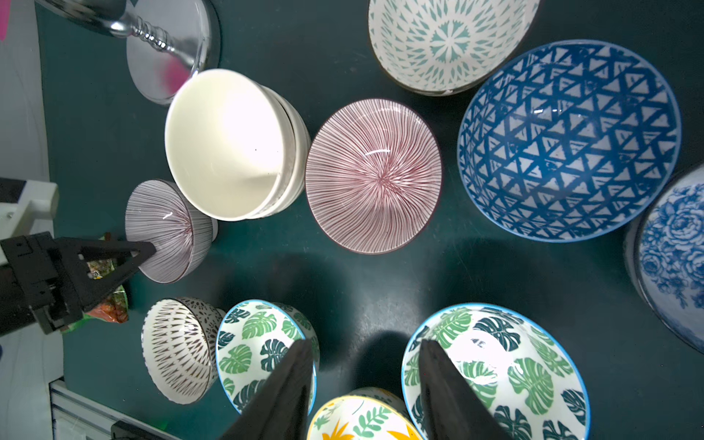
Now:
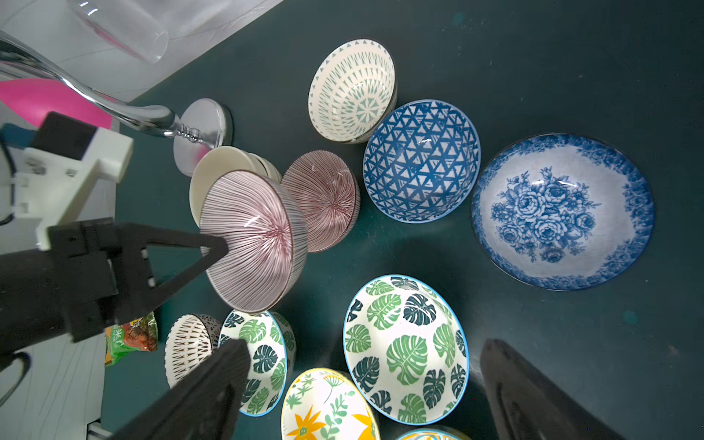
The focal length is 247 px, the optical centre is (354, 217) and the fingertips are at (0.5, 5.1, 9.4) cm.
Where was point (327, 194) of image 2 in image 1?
[374, 163]
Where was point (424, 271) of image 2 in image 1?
[501, 287]
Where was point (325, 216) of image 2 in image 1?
[369, 195]
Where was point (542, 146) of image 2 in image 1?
out of view
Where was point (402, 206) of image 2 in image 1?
[497, 201]
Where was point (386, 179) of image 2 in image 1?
[476, 157]
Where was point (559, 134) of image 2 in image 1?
out of view
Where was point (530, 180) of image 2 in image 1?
[702, 194]
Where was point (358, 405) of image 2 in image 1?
[397, 423]
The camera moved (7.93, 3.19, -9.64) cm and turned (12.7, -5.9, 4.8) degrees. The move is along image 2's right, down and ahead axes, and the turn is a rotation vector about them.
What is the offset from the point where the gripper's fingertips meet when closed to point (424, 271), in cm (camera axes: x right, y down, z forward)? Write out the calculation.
Same point in image 1: (501, 287)
Lens distortion: small
Corrected for the turn = (501, 287) rotated by (-12.7, 5.9, -4.8) degrees = (563, 343)
Shift in x = 563 - 424 = 139 px
Pixels from centre = 563 - 354 = 209 px
Depth = (focal length × move right - pixels from centre × move ahead) / shift = (247 × 7.93 - 209 × (-9.64)) / 139 = (1958.71 - (-2014.76)) / 139 = 3973.47 / 139 = 28.6 cm
Right of the camera ≈ 8.1 cm
Down from the camera ≈ 5.9 cm
Offset = (right, down, depth) - fingertips = (8.1, 5.9, 28.6) - (0.5, 5.1, 9.4) = (7.6, 0.8, 19.2) cm
If I closed now, would that point be between the fingertips? no
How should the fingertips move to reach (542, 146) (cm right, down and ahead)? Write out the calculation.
Same point in image 1: out of view, so can't triangulate
Depth ≈ 21.5 cm
Right of the camera ≈ 16.4 cm
Down from the camera ≈ -5.8 cm
Offset = (right, down, depth) - fingertips = (16.4, -5.8, 21.5) - (0.5, 5.1, 9.4) = (15.9, -10.9, 12.1) cm
If I closed now, would that point be between the fingertips? no
